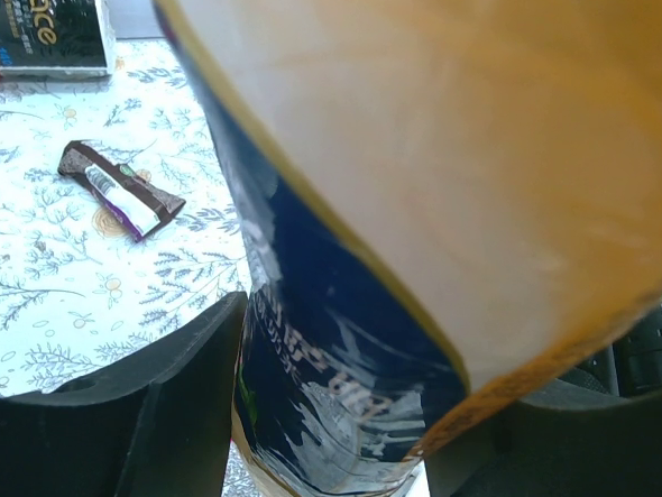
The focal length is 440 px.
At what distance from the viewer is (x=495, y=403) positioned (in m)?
0.07

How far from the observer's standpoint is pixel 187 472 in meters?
0.09

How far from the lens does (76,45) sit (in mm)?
424

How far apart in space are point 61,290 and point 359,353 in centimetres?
38.5

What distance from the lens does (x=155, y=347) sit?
9.7 centimetres

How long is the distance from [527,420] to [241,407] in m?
0.08

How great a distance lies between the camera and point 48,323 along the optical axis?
35.9 centimetres

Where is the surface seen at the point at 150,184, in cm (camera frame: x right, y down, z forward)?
(-17.8, -6.3, 43.2)

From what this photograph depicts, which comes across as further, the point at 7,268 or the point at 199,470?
the point at 7,268

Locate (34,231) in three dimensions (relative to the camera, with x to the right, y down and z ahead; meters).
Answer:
(-0.267, -0.015, 0.390)

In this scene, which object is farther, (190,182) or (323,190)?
(190,182)

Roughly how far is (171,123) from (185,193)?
0.09 m

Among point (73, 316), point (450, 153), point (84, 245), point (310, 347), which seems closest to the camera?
point (450, 153)

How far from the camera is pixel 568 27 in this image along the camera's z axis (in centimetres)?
4.7

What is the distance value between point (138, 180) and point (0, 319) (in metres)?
0.17

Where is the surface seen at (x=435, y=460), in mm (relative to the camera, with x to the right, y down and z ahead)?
(25, 50, 103)

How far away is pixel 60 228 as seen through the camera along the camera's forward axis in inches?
15.67

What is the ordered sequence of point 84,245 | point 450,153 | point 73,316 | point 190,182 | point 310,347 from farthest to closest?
point 190,182 → point 84,245 → point 73,316 → point 310,347 → point 450,153

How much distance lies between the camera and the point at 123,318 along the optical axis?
14.90 inches

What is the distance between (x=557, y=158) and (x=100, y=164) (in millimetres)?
441

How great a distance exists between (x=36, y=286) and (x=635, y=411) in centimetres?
43.2

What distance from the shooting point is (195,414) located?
9.4cm

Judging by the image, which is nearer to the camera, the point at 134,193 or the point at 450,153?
the point at 450,153
